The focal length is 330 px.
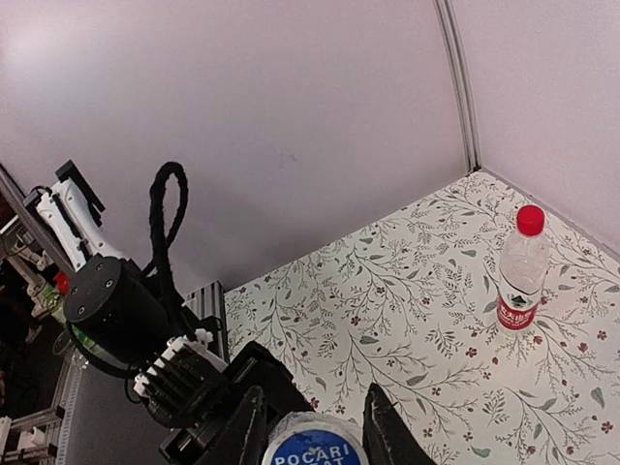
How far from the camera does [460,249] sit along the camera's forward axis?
588 mm

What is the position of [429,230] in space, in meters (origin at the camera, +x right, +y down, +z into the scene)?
(0.247, -0.002, 0.663)

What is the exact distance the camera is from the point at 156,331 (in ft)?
0.673

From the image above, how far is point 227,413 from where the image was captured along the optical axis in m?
0.169

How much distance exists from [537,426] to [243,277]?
0.697 meters

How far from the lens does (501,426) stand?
323 mm

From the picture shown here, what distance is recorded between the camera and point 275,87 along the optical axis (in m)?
0.604

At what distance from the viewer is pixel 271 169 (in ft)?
2.264

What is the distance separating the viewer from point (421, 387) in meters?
0.418

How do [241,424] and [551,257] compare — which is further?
[551,257]

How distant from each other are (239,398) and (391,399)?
1.056 ft

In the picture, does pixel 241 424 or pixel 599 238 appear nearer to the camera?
pixel 241 424

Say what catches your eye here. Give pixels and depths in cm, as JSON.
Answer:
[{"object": "red-and-white labelled bottle", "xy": [522, 276], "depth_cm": 33.0}]

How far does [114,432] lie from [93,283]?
1.826 feet

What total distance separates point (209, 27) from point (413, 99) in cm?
46.0

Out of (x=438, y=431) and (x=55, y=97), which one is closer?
(x=438, y=431)

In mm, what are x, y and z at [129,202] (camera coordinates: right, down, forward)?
(-391, -60, 636)

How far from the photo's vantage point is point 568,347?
35.6 cm
